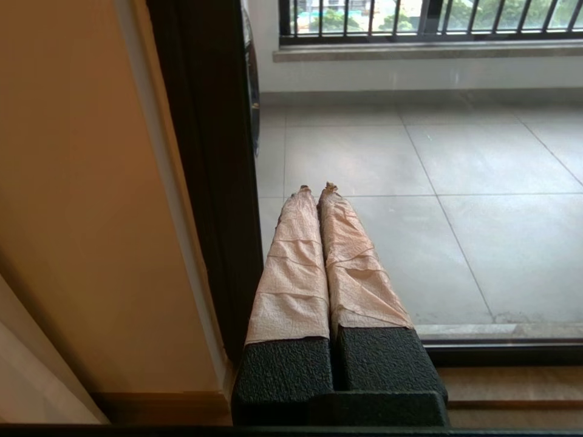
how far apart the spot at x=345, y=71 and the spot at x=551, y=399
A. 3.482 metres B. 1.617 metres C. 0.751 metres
B. 1.617 metres
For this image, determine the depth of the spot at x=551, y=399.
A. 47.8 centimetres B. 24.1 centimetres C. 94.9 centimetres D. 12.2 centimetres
C. 94.9 centimetres
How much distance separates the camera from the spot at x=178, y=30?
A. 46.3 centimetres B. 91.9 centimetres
A. 46.3 centimetres
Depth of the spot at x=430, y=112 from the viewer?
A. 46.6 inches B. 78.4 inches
B. 78.4 inches
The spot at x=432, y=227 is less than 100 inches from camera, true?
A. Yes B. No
A. Yes
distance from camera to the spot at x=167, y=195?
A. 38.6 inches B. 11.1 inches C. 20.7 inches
C. 20.7 inches
